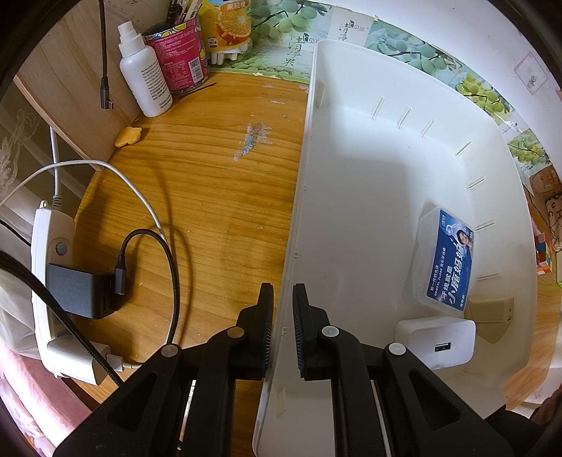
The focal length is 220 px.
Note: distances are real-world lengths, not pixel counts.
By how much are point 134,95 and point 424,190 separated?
35.8 centimetres

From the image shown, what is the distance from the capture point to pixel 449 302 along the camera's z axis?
5.10 inches

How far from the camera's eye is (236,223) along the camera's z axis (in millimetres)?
182

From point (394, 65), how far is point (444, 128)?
11.3 cm

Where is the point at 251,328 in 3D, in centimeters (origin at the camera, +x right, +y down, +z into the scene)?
(-1.2, 3.8, 8.0)

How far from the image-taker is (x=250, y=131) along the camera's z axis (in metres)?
0.210

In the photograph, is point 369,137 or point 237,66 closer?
point 369,137

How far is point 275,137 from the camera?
8.21 inches

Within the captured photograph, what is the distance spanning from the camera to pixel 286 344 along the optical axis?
152mm

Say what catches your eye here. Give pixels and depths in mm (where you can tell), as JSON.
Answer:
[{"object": "beige block", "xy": [492, 309]}, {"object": "dental floss box", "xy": [446, 260], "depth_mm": 139}, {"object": "white charger", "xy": [436, 339], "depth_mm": 124}, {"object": "white bin", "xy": [351, 169], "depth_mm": 194}]

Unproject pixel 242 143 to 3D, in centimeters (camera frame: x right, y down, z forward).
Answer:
(-3.9, -9.3, 20.4)

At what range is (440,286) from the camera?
0.437ft

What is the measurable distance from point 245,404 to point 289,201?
0.608ft

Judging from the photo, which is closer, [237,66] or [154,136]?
[154,136]

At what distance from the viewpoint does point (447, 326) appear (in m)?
0.125

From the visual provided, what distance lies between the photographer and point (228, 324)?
0.160m

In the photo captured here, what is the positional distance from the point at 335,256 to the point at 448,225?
109 mm

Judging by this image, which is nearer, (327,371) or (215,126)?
(327,371)
